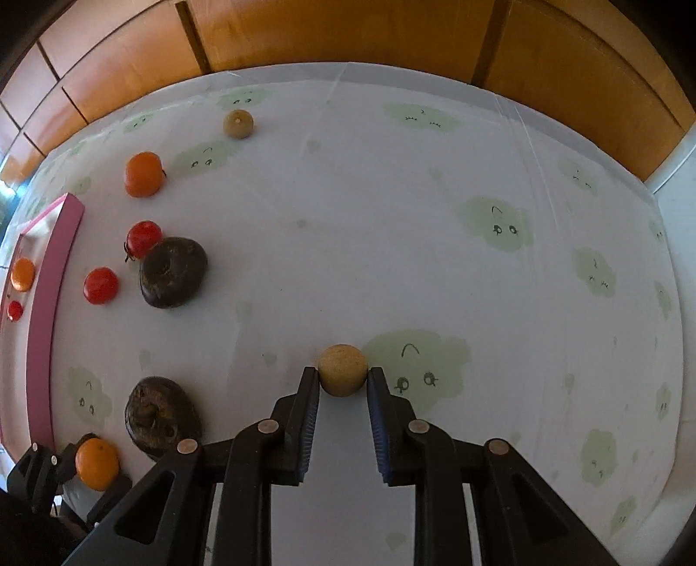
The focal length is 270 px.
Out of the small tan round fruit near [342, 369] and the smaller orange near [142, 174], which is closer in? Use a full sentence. When the small tan round fruit near [342, 369] and the smaller orange near [142, 174] are compared by distance to the camera, the closer is the small tan round fruit.
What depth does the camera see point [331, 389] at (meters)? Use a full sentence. From the viewpoint of this photo, point [331, 389] is 0.11 meters away.
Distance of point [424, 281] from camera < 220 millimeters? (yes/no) yes
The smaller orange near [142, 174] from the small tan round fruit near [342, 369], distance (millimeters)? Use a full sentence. The direct distance between the smaller orange near [142, 174] and the small tan round fruit near [342, 369] works out to 202 millimeters.
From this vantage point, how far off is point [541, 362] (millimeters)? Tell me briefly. The z-distance from the camera to point [541, 362] is 127 millimeters.
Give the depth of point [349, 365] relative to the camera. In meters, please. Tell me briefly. The range from the camera to point [349, 365] is 0.11 meters.
